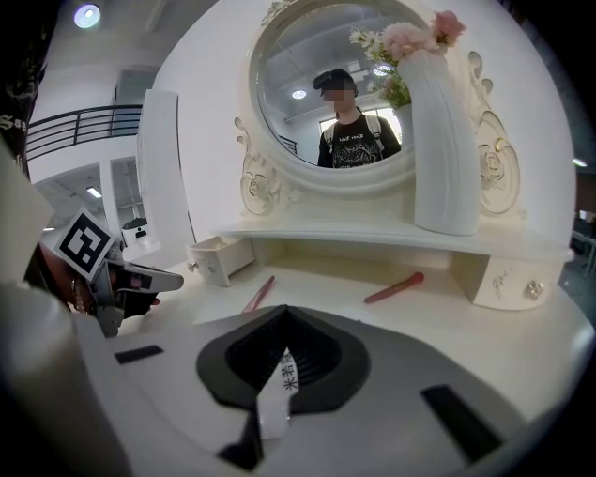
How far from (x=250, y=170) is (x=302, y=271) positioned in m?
0.32

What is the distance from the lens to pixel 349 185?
24.6 centimetres

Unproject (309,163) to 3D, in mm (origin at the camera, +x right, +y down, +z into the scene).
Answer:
(24, -155, 274)

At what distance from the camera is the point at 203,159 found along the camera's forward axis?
0.53 metres

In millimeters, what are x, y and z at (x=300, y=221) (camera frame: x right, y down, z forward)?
(6, -38, 306)

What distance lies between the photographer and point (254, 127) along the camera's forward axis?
0.997ft

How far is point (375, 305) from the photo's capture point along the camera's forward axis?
16.1cm

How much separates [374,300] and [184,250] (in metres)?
1.09

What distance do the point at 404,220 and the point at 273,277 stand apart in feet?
0.82

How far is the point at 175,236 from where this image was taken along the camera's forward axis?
2.478ft

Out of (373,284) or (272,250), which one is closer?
(373,284)

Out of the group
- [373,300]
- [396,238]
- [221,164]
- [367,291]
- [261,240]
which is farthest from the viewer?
[221,164]

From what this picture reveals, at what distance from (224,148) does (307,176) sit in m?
0.36

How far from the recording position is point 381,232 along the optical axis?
0.529 ft

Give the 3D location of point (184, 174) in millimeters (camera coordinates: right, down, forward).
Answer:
(-717, -411, 706)

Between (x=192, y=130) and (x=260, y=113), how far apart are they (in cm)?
56.2

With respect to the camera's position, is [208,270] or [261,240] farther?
[261,240]

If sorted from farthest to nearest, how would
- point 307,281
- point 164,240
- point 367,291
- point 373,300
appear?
1. point 164,240
2. point 307,281
3. point 367,291
4. point 373,300

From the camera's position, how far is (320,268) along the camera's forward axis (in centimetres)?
27.9

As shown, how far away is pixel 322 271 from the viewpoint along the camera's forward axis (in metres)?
0.26

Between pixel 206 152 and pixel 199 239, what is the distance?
557 mm

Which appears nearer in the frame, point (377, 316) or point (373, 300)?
point (377, 316)

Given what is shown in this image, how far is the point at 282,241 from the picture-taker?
0.36m
